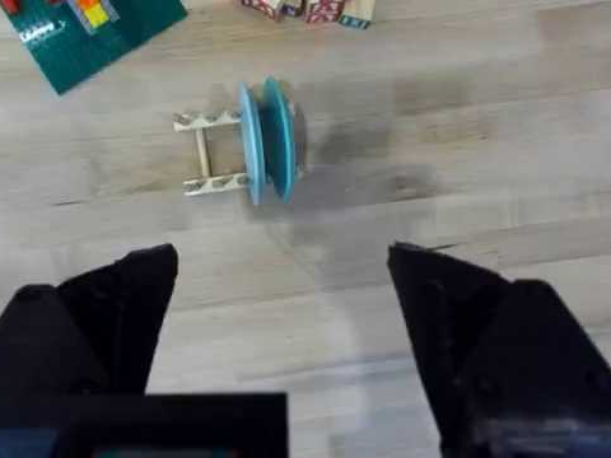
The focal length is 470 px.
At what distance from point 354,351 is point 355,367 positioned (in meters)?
0.018

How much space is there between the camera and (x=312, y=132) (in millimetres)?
497

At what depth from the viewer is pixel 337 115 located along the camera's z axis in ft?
1.631

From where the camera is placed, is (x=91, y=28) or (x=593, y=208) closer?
(x=91, y=28)

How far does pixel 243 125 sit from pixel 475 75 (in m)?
0.265

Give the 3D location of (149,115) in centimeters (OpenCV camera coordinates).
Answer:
(-16.5, -12.1, 48.1)

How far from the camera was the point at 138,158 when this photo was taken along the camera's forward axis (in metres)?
0.486

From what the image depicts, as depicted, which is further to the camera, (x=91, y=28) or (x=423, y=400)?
(x=423, y=400)

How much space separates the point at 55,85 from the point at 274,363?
38.0cm

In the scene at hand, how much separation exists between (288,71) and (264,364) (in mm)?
323

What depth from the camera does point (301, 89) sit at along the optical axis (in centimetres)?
49.1

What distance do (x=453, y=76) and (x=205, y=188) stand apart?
0.947 ft

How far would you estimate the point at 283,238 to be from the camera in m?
0.509

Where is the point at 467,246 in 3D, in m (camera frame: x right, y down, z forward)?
(0.179, 0.019, 0.527)

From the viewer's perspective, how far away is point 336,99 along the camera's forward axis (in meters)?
0.495

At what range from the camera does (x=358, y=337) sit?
0.530 meters

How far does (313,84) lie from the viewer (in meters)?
0.491

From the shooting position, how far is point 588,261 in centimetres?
54.0

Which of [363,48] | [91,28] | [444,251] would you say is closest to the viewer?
[91,28]

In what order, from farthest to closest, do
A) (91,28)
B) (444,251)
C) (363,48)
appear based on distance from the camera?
(444,251) → (363,48) → (91,28)

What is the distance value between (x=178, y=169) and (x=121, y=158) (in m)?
0.062

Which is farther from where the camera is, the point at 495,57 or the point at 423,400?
the point at 423,400

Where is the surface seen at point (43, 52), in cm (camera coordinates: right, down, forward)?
(-27.0, -18.3, 46.3)
